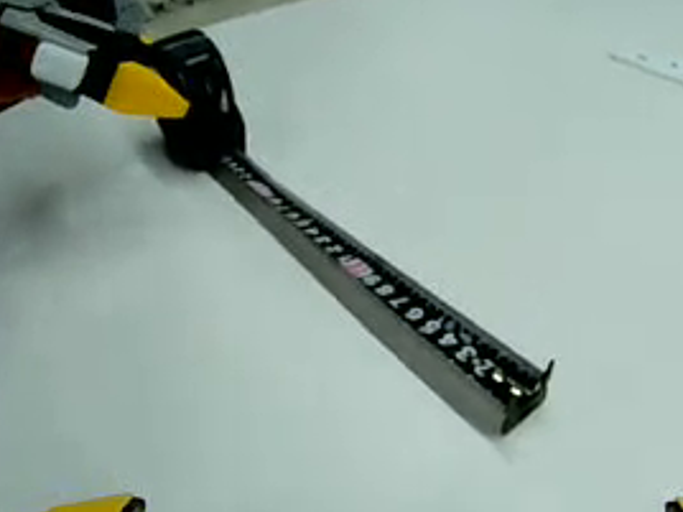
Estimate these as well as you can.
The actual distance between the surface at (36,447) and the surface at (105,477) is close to 4 centimeters.
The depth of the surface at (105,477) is 18 centimeters.
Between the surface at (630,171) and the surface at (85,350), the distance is 32 centimeters.
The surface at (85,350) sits 24 centimeters from the camera.
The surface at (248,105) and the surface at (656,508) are 41 centimeters apart.
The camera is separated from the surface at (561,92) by 39 centimeters.
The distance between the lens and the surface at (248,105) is 44 centimeters.
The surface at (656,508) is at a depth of 14 centimeters.
